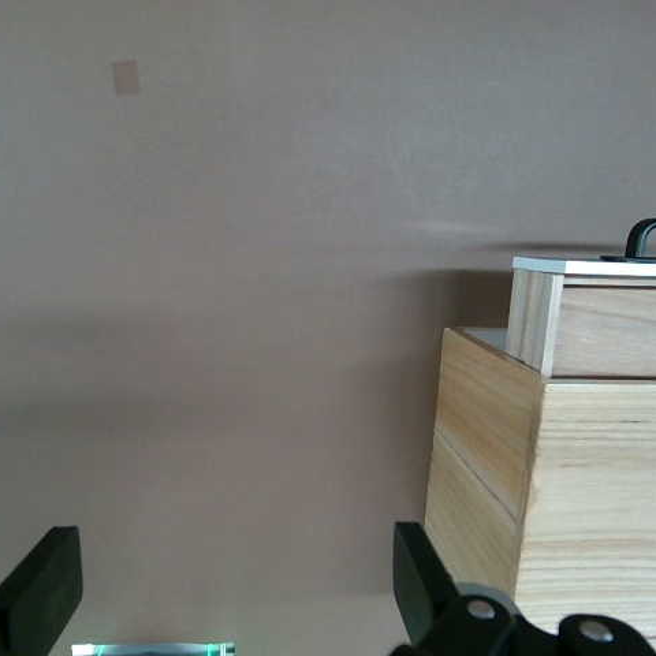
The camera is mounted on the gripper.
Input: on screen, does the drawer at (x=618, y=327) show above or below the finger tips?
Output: Above.
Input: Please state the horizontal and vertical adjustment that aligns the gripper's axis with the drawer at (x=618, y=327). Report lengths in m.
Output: 0.306 metres right and 0.043 metres up.
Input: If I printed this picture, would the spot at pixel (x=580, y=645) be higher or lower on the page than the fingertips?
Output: Lower.
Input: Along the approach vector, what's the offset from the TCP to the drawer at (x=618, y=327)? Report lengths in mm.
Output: About 292 millimetres.
